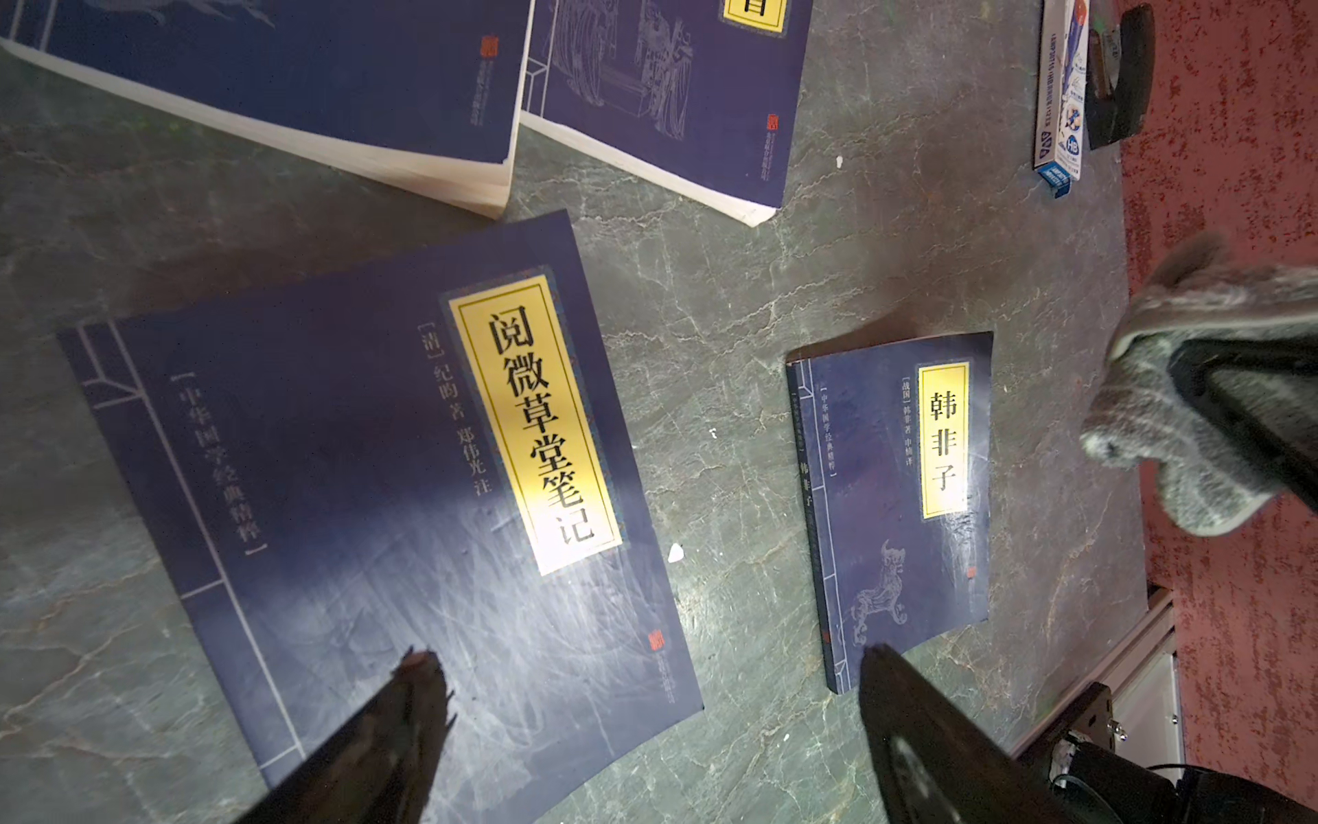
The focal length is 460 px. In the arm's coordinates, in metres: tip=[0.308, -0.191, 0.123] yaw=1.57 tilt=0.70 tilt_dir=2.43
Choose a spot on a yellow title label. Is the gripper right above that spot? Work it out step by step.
Yellow title label: at (510, 330)
Spot straight below the gripper: (550, 572)
Error right in the image: about -0.017 m
Error up in the image: about 0.076 m
Image right, in the arm's axes = (cos(yaw), sin(yaw)) = (cos(1.57), sin(1.57)) = (0.001, 1.000)
Image up, in the arm's axes = (-sin(yaw), cos(yaw)) = (-1.000, 0.001)
Move = error right * image right + error up * image up = -0.017 * (0.001, 1.000) + 0.076 * (-1.000, 0.001) = (-0.076, -0.017) m
Target = tip + move = (0.308, -0.191) + (-0.076, -0.017) = (0.232, -0.208) m
Length of the move = sqrt((-0.076)^2 + (-0.017)^2) = 0.078 m
Lined up (within 0.02 m)? 0.078 >= 0.02, so no
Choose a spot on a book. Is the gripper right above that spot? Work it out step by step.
Book: at (368, 439)
Spot straight below the gripper: (550, 572)
Error right in the image: about -0.055 m
Error up in the image: about 0.044 m
Image right, in the arm's axes = (cos(yaw), sin(yaw)) = (cos(1.57), sin(1.57)) = (0.001, 1.000)
Image up, in the arm's axes = (-sin(yaw), cos(yaw)) = (-1.000, 0.001)
Move = error right * image right + error up * image up = -0.055 * (0.001, 1.000) + 0.044 * (-1.000, 0.001) = (-0.044, -0.055) m
Target = tip + move = (0.308, -0.191) + (-0.044, -0.055) = (0.264, -0.246) m
Length of the move = sqrt((-0.044)^2 + (-0.055)^2) = 0.070 m
Lined up (within 0.02 m)? 0.070 >= 0.02, so no
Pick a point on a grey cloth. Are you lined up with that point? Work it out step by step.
Grey cloth: at (1192, 299)
Spot straight below the gripper: (550, 572)
Error right in the image: about 0.222 m
Error up in the image: about 0.093 m
Image right, in the arm's axes = (cos(yaw), sin(yaw)) = (cos(1.57), sin(1.57)) = (0.001, 1.000)
Image up, in the arm's axes = (-sin(yaw), cos(yaw)) = (-1.000, 0.001)
Move = error right * image right + error up * image up = 0.222 * (0.001, 1.000) + 0.093 * (-1.000, 0.001) = (-0.093, 0.222) m
Target = tip + move = (0.308, -0.191) + (-0.093, 0.222) = (0.215, 0.031) m
Length of the move = sqrt((-0.093)^2 + 0.222^2) = 0.241 m
Lined up (within 0.02 m)? 0.241 >= 0.02, so no
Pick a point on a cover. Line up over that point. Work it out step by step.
Cover: at (675, 78)
Spot straight below the gripper: (550, 572)
Error right in the image: about 0.062 m
Error up in the image: about 0.199 m
Image right, in the arm's axes = (cos(yaw), sin(yaw)) = (cos(1.57), sin(1.57)) = (0.001, 1.000)
Image up, in the arm's axes = (-sin(yaw), cos(yaw)) = (-1.000, 0.001)
Move = error right * image right + error up * image up = 0.062 * (0.001, 1.000) + 0.199 * (-1.000, 0.001) = (-0.199, 0.062) m
Target = tip + move = (0.308, -0.191) + (-0.199, 0.062) = (0.109, -0.129) m
Length of the move = sqrt((-0.199)^2 + 0.062^2) = 0.208 m
Lined up before the move (within 0.02 m)? 0.208 >= 0.02, so no
